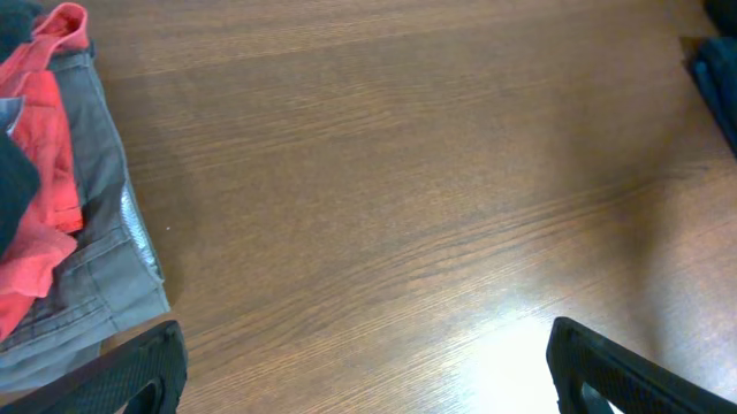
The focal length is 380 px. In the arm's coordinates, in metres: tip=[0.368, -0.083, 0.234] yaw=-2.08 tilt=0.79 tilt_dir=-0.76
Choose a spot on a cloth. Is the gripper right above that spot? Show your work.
Cloth: at (106, 297)
Where the gripper would land: (299, 327)
Error right in the picture ~ -0.134 m
Error up in the picture ~ 0.018 m
Picture right, in the arm's axes = (cos(yaw), sin(yaw)) = (cos(-2.08), sin(-2.08)) = (-0.487, -0.873)
Picture up, in the arm's axes = (-sin(yaw), cos(yaw)) = (0.873, -0.487)
Move = error right * picture right + error up * picture up = -0.134 * (-0.487, -0.873) + 0.018 * (0.873, -0.487) = (0.081, 0.108) m
Goal = tip + move = (0.368, -0.083) + (0.081, 0.108) = (0.449, 0.025) m
Distance to move = sqrt(0.081**2 + 0.108**2) = 0.135 m
Lined up (within 0.02 m)? 0.135 >= 0.02, so no
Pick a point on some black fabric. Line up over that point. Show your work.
Black fabric: at (19, 174)
Where the gripper would land: (299, 327)
Error right in the picture ~ -0.184 m
Error up in the picture ~ 0.089 m
Picture right, in the arm's axes = (cos(yaw), sin(yaw)) = (cos(-2.08), sin(-2.08)) = (-0.487, -0.873)
Picture up, in the arm's axes = (-sin(yaw), cos(yaw)) = (0.873, -0.487)
Move = error right * picture right + error up * picture up = -0.184 * (-0.487, -0.873) + 0.089 * (0.873, -0.487) = (0.167, 0.117) m
Goal = tip + move = (0.368, -0.083) + (0.167, 0.117) = (0.535, 0.034) m
Distance to move = sqrt(0.167**2 + 0.117**2) = 0.204 m
Already lined up (within 0.02 m)? 0.204 >= 0.02, so no
